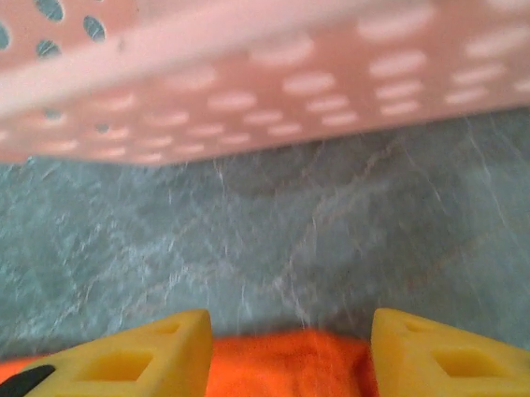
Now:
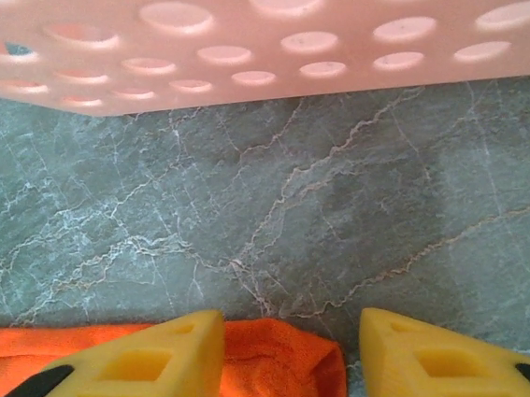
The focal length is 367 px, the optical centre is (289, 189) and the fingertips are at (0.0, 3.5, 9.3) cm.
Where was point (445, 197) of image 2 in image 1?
[455, 214]
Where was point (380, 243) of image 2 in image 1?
[402, 257]
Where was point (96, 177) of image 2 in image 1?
[155, 217]
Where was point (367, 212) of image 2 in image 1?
[388, 231]
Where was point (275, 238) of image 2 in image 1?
[310, 259]
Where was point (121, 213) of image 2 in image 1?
[177, 246]
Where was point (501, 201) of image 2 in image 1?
[505, 214]
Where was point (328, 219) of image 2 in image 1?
[354, 239]
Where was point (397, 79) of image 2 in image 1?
[403, 117]
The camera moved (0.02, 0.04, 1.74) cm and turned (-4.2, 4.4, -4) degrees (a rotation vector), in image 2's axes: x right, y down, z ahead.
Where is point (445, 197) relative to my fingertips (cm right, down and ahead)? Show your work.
Match in image 1: (455, 214)
Lens distortion: small
With the camera's turn undone = (455, 214) rotated by (4.2, -4.4, 4) degrees = (421, 197)
Shift in x = 421 - 445 = -24 px
Pixels from centre = 421 - 289 = 132 px
Depth = (focal length · move right - pixels from centre · move ahead) / shift = (367 · 0.02 - 132 · 1.74) / (-24) = (7.34 - 229.68) / (-24) = -222.34 / (-24) = 9.3 cm
Right of the camera = (x - centre x) · depth / focal length = (445 - 289) · 9.3 / 367 = 4.0 cm
Down from the camera = (y - centre y) · depth / focal length = (197 - 189) · 9.3 / 367 = 0.2 cm
Offset = (right, down, depth) - fingertips = (4.0, 0.2, 9.3) - (0.0, 3.5, 9.3) = (4.0, -3.3, 0.0) cm
Between the fingers? no
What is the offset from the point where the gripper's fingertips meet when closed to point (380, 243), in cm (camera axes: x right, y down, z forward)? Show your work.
Match in image 1: (402, 257)
Lens distortion: small
With the camera's turn undone = (402, 257) rotated by (4.2, -4.4, 4) degrees = (367, 235)
Shift in x = 367 - 380 = -13 px
Pixels from centre = 367 - 289 = 78 px
Depth = (focal length · move right - pixels from centre · move ahead) / shift = (367 · 0.02 - 78 · 1.74) / (-13) = (7.34 - 135.72) / (-13) = -128.38 / (-13) = 9.9 cm
Right of the camera = (x - centre x) · depth / focal length = (380 - 289) · 9.9 / 367 = 2.5 cm
Down from the camera = (y - centre y) · depth / focal length = (243 - 189) · 9.9 / 367 = 1.5 cm
Offset = (right, down, depth) - fingertips = (2.5, 1.5, 9.9) - (0.0, 3.5, 9.3) = (2.5, -2.0, 0.6) cm
Between the fingers? maybe
